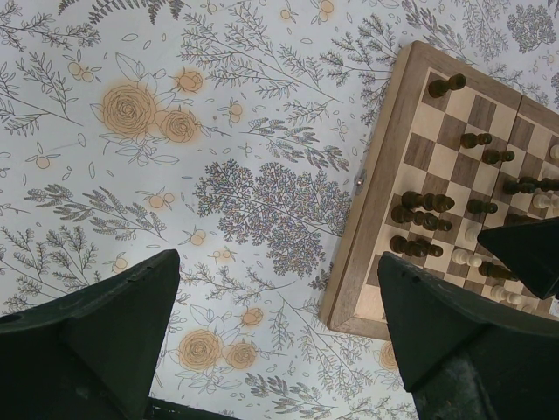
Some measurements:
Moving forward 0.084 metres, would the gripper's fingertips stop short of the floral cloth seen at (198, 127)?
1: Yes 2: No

1

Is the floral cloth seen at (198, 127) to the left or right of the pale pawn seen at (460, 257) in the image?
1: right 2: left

2

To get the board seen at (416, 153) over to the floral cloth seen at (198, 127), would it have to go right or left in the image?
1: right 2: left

2

